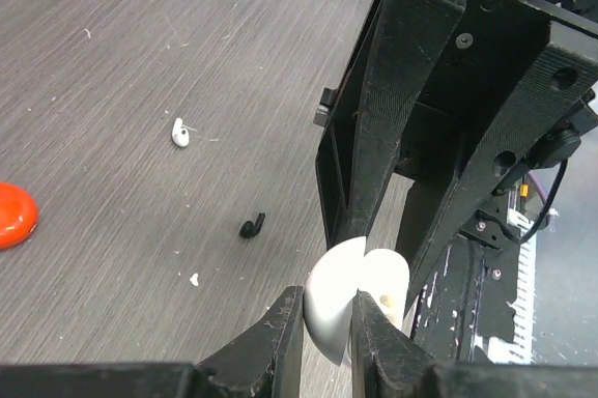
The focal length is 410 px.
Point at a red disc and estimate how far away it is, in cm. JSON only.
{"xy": [17, 207], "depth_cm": 28.3}
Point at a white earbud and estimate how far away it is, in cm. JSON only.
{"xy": [180, 135], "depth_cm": 36.2}
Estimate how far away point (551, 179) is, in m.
0.545
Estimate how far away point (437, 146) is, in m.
0.181
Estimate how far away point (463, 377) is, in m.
0.035
